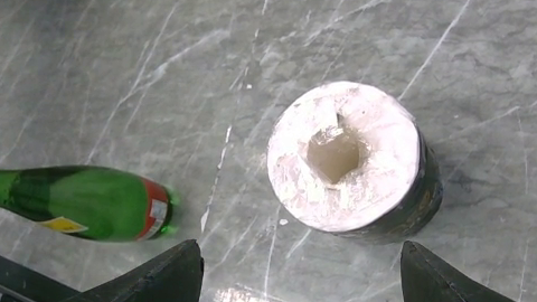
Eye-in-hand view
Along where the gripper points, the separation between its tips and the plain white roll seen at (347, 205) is 85 millimetres.
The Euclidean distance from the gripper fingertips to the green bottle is 280 millimetres.
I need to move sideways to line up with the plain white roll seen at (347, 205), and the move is 24 millimetres right.
